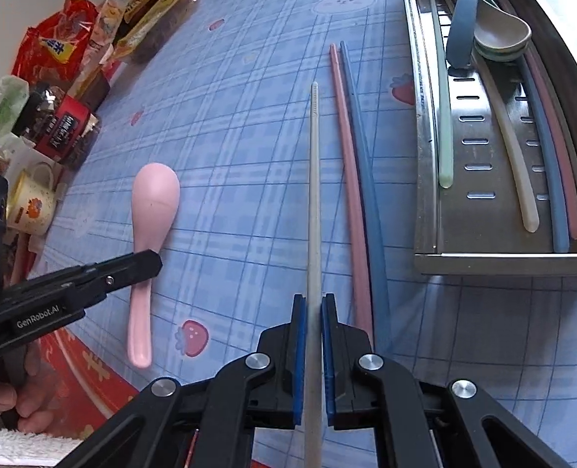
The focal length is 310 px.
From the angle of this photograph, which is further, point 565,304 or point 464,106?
point 464,106

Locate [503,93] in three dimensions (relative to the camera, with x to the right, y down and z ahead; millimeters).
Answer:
(125, -83, 133)

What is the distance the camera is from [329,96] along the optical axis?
0.192m

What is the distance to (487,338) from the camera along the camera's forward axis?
0.351ft

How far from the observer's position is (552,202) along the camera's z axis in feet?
0.340

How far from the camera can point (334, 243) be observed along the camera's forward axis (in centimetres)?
15.7

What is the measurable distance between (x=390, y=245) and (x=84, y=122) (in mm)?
461

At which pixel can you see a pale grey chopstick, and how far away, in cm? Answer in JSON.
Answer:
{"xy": [314, 192], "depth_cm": 15.3}

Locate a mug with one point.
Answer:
[32,202]

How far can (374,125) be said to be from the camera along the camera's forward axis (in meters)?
0.168

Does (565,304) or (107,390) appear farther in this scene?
(107,390)

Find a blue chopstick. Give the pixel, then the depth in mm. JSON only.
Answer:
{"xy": [366, 173], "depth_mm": 156}

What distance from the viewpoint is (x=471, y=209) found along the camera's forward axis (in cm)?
12.7

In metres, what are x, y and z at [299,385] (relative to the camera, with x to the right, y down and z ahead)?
(0.002, 0.042, 0.077)

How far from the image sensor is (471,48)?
0.137 m

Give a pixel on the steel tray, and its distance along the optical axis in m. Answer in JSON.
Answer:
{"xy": [532, 264], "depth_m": 0.076}

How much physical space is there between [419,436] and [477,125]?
0.154 m

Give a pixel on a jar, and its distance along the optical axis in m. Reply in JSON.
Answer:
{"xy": [62, 133], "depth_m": 0.338}

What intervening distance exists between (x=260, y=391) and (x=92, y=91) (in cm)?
57.9

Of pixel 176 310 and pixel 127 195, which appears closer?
pixel 176 310

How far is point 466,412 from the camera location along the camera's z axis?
0.054m

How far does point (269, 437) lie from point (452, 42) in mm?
255
